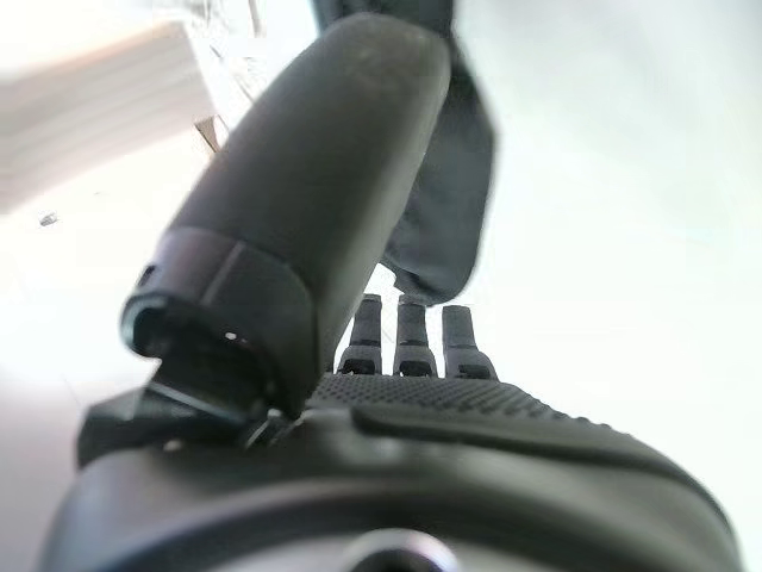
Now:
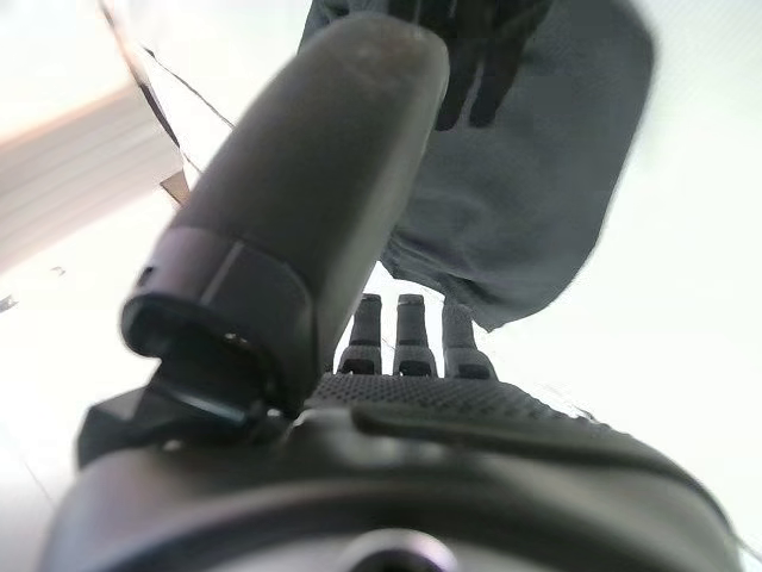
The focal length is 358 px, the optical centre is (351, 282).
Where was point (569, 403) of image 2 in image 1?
hidden
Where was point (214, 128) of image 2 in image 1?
[245, 93]
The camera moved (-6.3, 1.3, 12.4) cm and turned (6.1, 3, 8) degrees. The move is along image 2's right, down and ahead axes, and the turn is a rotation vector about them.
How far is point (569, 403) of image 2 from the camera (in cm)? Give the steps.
Same point in image 1: hidden, so can't triangulate
Estimated depth: about 44.8 cm
